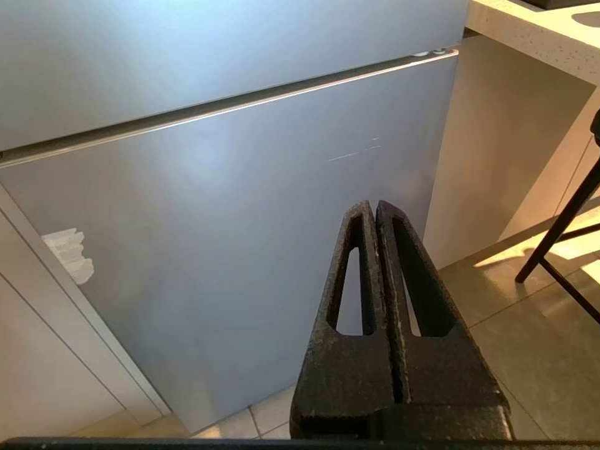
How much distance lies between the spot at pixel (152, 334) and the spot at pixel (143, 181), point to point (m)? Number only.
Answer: 0.300
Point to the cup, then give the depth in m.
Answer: no cup visible
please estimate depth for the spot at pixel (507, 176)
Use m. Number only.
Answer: 0.987
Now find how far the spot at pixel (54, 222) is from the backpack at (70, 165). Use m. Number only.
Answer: not in frame
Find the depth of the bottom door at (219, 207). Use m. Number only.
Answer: 0.586
